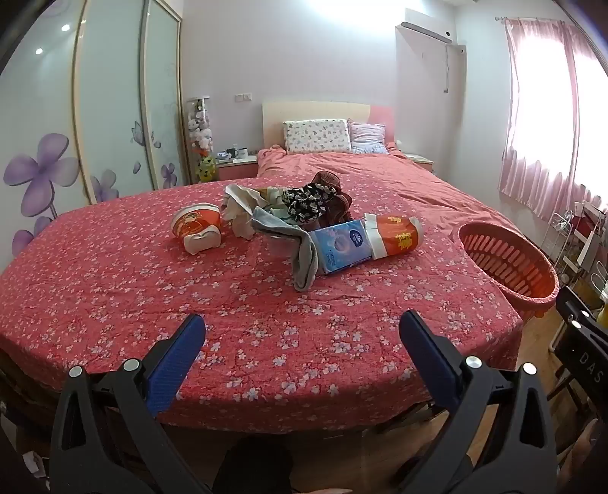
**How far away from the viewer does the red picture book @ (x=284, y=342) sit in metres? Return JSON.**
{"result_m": null}

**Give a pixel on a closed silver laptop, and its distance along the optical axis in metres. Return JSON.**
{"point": null, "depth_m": null}

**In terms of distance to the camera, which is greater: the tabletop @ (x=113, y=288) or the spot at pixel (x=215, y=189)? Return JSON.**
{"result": "spot at pixel (x=215, y=189)"}

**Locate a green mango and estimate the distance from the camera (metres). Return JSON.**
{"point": null, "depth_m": null}

